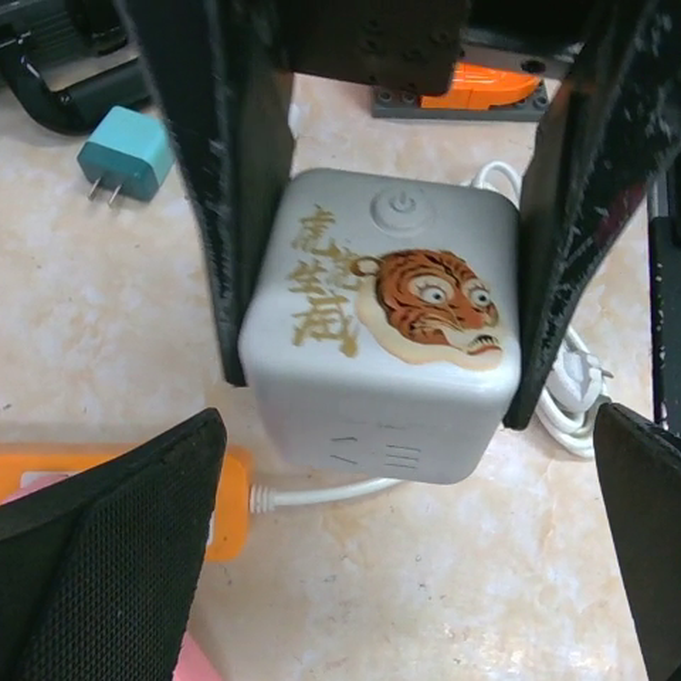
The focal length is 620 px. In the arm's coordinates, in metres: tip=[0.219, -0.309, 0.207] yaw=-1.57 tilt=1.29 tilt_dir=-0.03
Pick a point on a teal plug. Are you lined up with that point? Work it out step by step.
Teal plug: at (125, 156)
Going straight down, the gripper lands at: (412, 420)
Offset right in the picture ~ -0.153 m
Offset up in the picture ~ 0.198 m
Picture right, in the arm's axes = (cos(yaw), sin(yaw)) = (cos(-1.57), sin(-1.57)) = (0.001, -1.000)
Picture up, in the arm's axes = (-sin(yaw), cos(yaw)) = (1.000, 0.001)
Move = offset right * picture right + offset up * picture up = -0.153 * (0.001, -1.000) + 0.198 * (1.000, 0.001) = (0.198, 0.153) m
New position = tip + move = (0.219, -0.309) + (0.198, 0.153) = (0.417, -0.156) m
Distance to move = sqrt(0.198**2 + 0.153**2) = 0.250 m
Lined up (within 0.02 m)? 0.250 >= 0.02, so no
